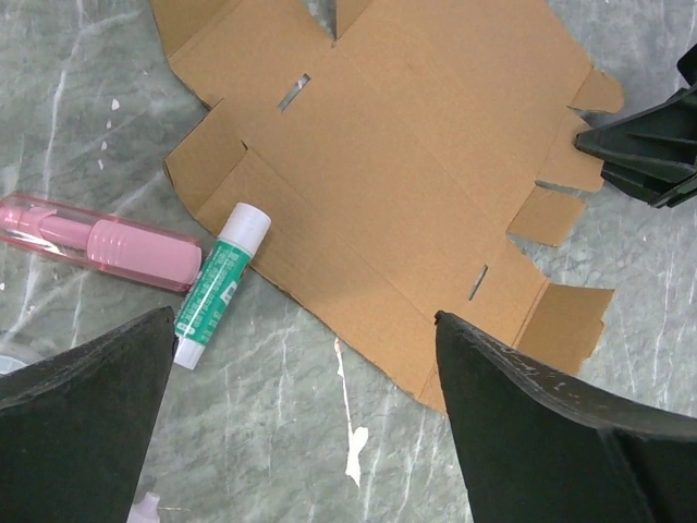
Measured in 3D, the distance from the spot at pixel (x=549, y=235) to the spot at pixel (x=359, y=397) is 17.2 centimeters.
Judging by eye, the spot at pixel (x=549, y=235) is 33.0 centimeters from the camera.
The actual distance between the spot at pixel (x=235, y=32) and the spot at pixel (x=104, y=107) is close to 8.3 centimeters.
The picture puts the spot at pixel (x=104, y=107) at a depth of 21.3 centimeters.
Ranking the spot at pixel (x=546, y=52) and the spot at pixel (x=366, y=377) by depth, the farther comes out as the spot at pixel (x=546, y=52).
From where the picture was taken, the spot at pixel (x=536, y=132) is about 37.2 centimeters away.
